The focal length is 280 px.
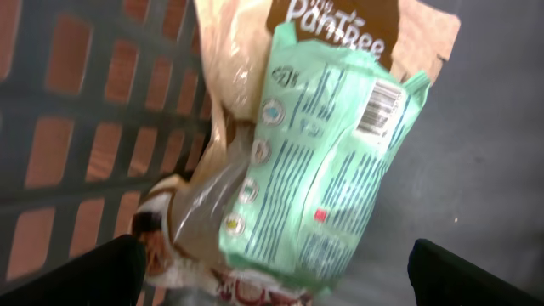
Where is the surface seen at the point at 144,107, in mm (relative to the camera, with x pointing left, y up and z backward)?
(64, 23, -136)

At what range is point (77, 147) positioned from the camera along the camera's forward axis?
111 mm

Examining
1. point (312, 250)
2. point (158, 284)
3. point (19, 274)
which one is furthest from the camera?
point (158, 284)

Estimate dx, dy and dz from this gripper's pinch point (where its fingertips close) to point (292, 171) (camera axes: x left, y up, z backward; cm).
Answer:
(-1.1, 2.5, -3.9)

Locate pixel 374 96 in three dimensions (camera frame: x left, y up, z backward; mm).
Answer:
(-47, 26, -127)

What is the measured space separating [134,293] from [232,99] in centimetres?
9.2

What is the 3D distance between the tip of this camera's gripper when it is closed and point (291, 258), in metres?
0.054

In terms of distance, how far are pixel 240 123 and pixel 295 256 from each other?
7.4 cm

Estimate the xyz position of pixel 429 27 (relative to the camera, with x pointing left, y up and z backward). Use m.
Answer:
(-0.093, 0.075, -0.162)

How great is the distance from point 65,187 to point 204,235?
0.069 meters

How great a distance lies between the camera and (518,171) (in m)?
0.163

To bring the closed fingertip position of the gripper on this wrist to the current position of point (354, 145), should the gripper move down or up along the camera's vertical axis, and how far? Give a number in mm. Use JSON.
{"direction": "up", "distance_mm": 37}

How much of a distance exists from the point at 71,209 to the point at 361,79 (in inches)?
5.50

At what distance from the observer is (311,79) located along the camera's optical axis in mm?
125

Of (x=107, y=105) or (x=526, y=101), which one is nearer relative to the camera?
(x=107, y=105)

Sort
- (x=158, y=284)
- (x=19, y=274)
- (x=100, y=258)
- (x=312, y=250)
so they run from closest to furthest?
(x=100, y=258), (x=19, y=274), (x=312, y=250), (x=158, y=284)

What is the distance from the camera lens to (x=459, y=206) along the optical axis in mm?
171

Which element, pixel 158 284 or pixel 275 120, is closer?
pixel 275 120

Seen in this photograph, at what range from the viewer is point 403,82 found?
0.466ft

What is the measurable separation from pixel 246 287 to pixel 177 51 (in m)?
0.147

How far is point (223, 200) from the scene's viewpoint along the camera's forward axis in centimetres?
14.2

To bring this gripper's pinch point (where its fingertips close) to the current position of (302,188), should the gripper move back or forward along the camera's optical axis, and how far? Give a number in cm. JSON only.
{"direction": "forward", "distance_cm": 4.3}

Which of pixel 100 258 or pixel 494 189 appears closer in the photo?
pixel 100 258

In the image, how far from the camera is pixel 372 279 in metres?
0.186

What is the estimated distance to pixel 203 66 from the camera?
0.152 m

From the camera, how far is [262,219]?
0.136 m

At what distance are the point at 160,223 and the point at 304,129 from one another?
9.9 centimetres
